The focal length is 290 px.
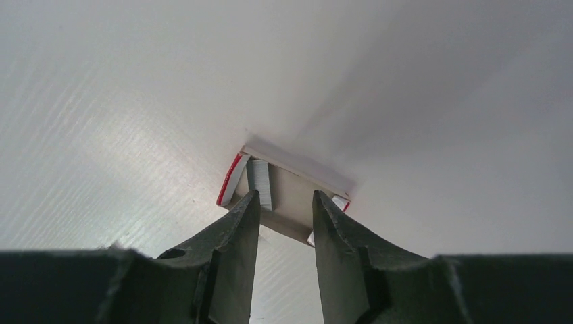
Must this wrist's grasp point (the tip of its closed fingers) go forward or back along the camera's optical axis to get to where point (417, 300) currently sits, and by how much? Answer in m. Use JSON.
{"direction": "back", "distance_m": 0.112}

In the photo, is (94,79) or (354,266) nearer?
(354,266)

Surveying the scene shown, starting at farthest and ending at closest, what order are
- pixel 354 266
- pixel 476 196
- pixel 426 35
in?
pixel 476 196
pixel 426 35
pixel 354 266

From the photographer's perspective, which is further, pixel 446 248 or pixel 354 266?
pixel 446 248

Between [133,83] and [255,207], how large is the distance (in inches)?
3.97

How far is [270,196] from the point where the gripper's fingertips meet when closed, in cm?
2.8

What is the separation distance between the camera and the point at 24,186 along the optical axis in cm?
18.7

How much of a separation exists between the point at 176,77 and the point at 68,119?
73 mm

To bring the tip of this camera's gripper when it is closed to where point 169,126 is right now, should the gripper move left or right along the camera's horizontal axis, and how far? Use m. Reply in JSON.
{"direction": "left", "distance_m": 0.066}

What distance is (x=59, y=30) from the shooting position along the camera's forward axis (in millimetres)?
150

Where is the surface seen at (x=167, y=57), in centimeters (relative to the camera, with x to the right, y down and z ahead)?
(-6.4, -5.5, 15.2)

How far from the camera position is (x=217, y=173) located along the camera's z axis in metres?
0.174

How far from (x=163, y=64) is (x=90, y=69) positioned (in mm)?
41

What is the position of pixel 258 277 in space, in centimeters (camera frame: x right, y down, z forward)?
(-2.1, 8.0, 20.0)

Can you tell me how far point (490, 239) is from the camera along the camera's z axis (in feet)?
0.583

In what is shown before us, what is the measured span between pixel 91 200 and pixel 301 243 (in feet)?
0.457

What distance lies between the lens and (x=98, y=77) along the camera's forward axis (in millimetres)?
158

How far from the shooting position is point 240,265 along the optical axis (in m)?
0.084

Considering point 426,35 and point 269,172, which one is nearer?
point 426,35

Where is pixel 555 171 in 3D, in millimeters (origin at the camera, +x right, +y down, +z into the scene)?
(148, 5, 160)

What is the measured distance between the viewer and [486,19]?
135mm

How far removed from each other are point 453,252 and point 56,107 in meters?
0.255

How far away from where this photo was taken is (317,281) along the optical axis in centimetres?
19.8

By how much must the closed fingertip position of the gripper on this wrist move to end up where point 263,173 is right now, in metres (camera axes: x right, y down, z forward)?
(-0.013, -0.011, 0.021)

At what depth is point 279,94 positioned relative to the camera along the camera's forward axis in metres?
0.154

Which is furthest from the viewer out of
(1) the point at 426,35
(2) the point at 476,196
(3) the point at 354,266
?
(2) the point at 476,196

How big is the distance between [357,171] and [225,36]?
10.1 centimetres
